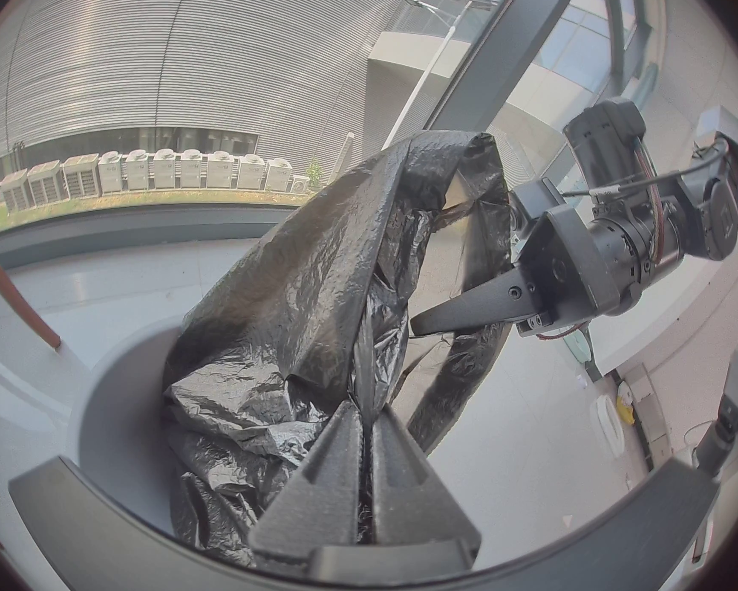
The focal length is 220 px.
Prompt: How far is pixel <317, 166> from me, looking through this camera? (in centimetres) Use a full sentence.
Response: Measured from the camera, pixel <317, 166> is 56.5 cm away.

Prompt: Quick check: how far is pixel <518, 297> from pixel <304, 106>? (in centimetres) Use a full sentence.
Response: The real-world distance between pixel <518, 297> and pixel <304, 106> is approximately 58.4 cm.

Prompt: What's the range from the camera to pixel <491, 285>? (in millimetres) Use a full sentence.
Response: The camera sees pixel <491, 285> at a depth of 114 mm.

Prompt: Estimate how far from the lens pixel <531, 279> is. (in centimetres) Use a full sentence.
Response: Looking through the camera, pixel <531, 279> is about 10.7 cm away.

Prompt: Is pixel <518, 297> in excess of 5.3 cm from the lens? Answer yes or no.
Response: yes

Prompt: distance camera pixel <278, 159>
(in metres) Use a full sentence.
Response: The z-distance from the camera to pixel <278, 159> is 0.486 m.

